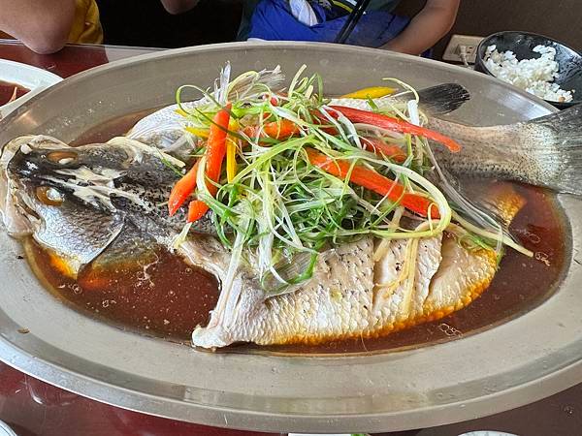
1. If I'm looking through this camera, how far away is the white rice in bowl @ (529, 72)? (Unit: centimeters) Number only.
80.9
